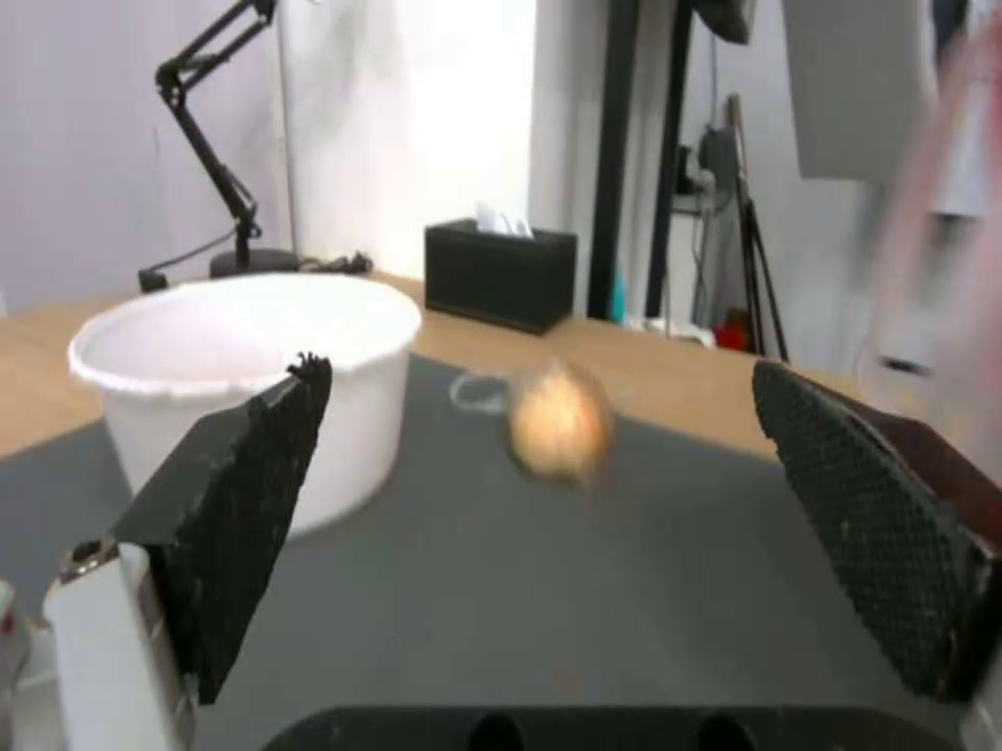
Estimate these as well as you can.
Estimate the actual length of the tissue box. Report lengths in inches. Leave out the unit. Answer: 8.9
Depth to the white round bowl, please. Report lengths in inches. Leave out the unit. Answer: 16.6
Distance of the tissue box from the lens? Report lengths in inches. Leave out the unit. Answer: 28.4
